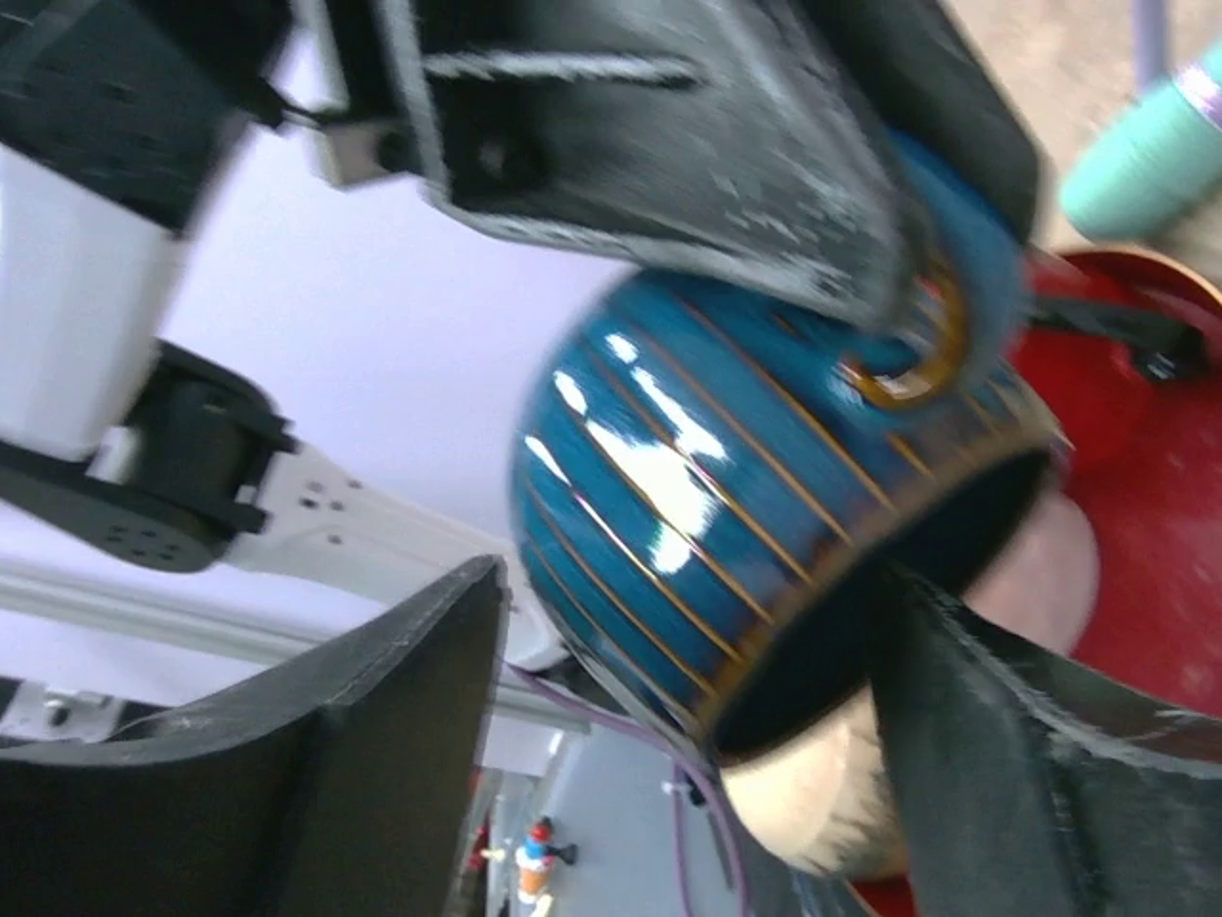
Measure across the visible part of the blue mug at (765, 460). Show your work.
Real span ≈ 7.9 cm
Endpoints: (572, 645), (1007, 230)
Apparent span = √((1007 - 572)² + (645 - 230)²) = 601 px
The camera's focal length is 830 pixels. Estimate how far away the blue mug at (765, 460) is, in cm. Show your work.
Depth = focal length · real span / apparent span = 830 · 7.9 / 601 = 10.9 cm
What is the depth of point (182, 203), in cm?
23.4
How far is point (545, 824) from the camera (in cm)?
86.4
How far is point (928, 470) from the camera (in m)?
0.100
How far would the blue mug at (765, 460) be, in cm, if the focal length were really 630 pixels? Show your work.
Depth = focal length · real span / apparent span = 630 · 7.9 / 601 = 8.3 cm
